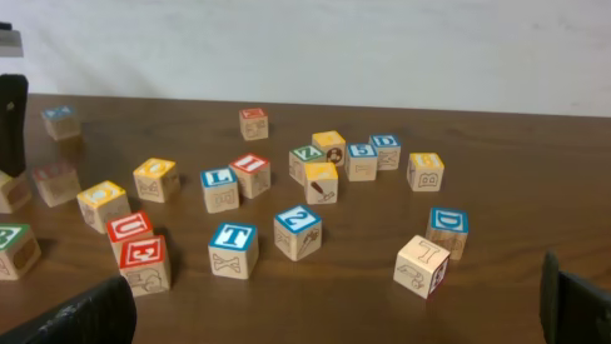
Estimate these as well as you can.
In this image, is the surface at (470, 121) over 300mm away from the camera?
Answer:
Yes.
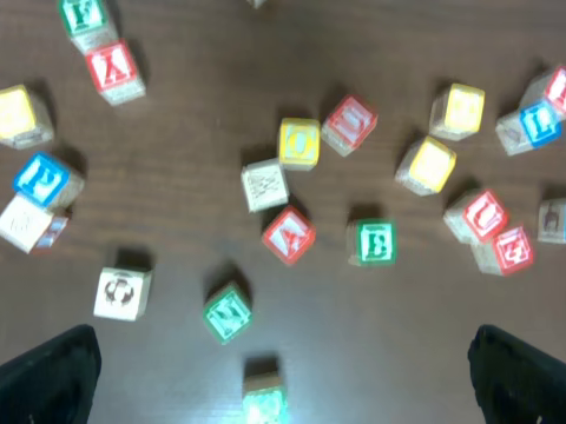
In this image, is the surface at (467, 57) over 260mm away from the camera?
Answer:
Yes.
